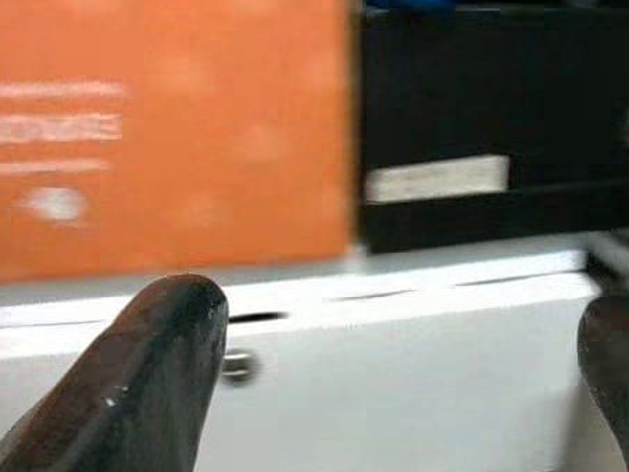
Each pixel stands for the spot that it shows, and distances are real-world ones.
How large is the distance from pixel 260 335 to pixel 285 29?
15.7cm

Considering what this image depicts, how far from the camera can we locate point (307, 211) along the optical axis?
0.975 feet

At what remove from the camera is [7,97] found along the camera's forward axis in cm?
26.5

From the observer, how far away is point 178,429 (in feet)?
0.254

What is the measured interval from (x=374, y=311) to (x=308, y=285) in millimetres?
40

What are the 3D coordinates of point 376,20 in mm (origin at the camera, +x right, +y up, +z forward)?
(28, 95, 255)

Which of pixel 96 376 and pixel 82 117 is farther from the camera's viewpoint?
pixel 82 117

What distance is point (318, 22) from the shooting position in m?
0.256

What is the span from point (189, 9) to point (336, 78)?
0.068m

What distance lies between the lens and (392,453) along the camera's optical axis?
35.1 cm

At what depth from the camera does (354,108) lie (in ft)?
0.892

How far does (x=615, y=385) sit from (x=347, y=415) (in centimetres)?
26.8

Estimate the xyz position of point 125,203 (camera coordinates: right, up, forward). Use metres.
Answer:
(-0.093, 0.016, 0.292)

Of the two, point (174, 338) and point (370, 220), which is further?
point (370, 220)

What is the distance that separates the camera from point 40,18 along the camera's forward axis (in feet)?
0.823

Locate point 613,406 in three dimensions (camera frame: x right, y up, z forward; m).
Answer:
(0.048, -0.027, 0.086)

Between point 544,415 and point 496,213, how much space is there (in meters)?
0.144

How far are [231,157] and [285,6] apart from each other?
74mm

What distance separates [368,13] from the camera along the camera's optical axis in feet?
0.835

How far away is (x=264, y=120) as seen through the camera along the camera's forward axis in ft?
0.906
